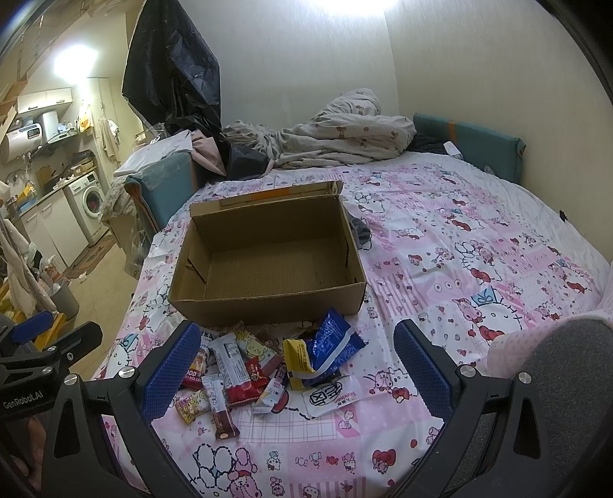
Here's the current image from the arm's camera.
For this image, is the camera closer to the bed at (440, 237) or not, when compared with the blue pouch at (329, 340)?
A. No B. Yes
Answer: A
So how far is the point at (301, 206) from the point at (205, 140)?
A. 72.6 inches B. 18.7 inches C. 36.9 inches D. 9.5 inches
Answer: C
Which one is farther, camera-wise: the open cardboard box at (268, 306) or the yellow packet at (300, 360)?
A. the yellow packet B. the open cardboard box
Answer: B
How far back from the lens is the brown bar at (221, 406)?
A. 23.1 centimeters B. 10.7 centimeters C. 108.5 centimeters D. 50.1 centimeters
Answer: A
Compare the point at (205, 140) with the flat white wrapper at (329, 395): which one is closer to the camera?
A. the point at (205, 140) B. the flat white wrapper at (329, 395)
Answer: B
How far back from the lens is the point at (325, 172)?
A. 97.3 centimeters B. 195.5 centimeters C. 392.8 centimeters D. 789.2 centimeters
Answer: A
